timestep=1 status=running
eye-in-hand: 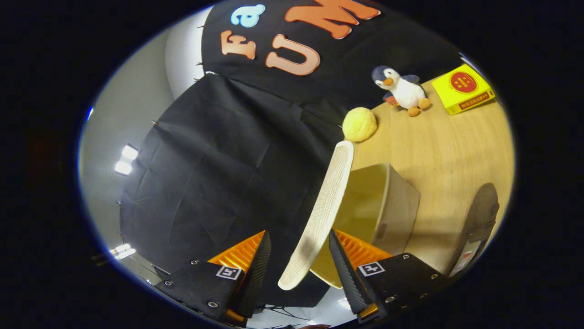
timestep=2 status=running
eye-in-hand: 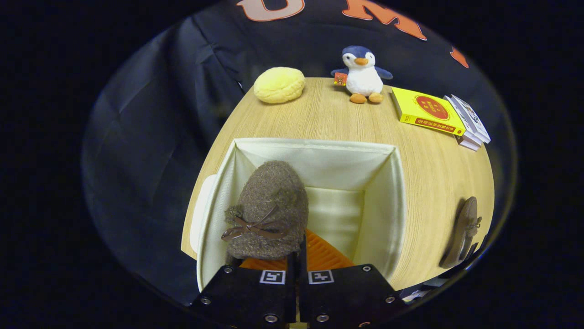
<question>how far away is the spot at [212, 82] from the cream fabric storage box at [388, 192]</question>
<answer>About 93.7 centimeters.</answer>
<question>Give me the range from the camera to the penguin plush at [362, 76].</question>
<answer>About 32.2 centimeters.</answer>
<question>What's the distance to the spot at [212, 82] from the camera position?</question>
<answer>About 59.2 centimeters.</answer>
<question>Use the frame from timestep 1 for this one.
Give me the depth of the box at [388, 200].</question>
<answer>About 19.5 centimeters.</answer>
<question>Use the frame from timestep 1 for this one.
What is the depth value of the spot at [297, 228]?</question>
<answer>About 94.4 centimeters.</answer>
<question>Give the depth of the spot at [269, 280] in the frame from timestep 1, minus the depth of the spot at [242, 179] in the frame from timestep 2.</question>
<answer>57.5 centimeters.</answer>
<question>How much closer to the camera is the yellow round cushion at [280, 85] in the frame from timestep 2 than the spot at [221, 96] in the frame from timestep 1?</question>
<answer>57.6 centimeters.</answer>
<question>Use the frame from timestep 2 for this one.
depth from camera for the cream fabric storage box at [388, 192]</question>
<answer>About 14.2 centimeters.</answer>
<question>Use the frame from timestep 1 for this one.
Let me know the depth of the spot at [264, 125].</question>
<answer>About 101.9 centimeters.</answer>
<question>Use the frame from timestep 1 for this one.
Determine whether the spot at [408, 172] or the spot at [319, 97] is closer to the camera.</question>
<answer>The spot at [408, 172].</answer>
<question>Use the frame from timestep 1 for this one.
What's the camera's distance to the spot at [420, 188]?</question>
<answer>About 27.5 centimeters.</answer>
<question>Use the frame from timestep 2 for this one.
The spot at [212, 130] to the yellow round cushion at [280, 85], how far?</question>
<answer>About 62.5 centimeters.</answer>
